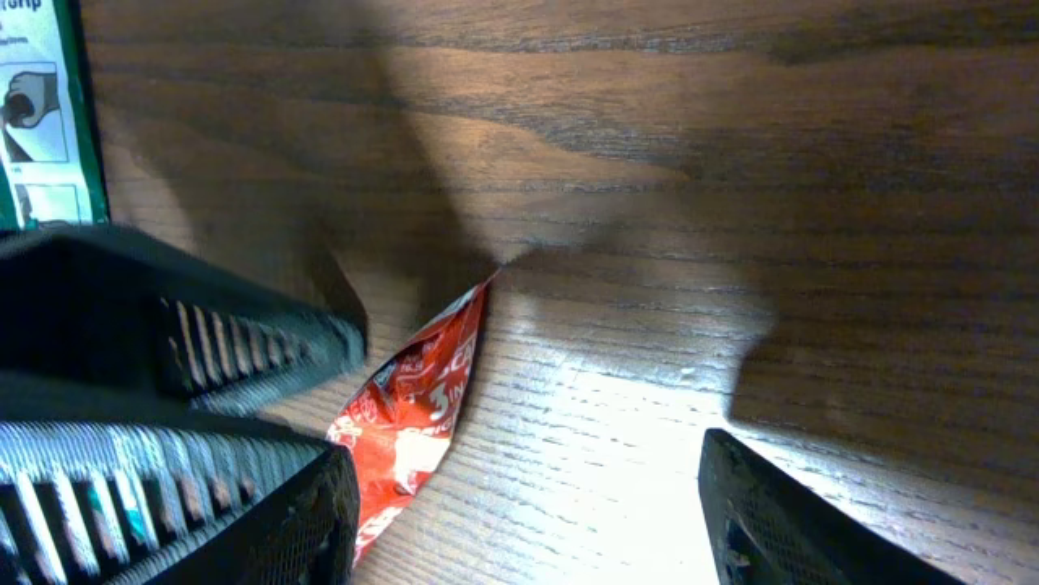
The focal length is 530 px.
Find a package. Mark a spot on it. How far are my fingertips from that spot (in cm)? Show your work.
Where the fingertips would meet: pixel (513, 484), depth: about 9.5 cm
Package: pixel (395, 423), depth: about 12.4 cm
Ahead = object depth - fingertip depth = 12.4 - 9.5 = 2.9 cm
Right of the fingertips: about -2.8 cm
Down from the fingertips: about -0.4 cm
Distance = sqrt(ahead^2 + right^2 + down^2) = sqrt(2.9^2 + (-2.8)^2 + (-0.4)^2) = 4.1 cm
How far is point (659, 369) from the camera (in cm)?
11.1
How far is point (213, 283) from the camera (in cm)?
14.1
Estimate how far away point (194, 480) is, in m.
0.10
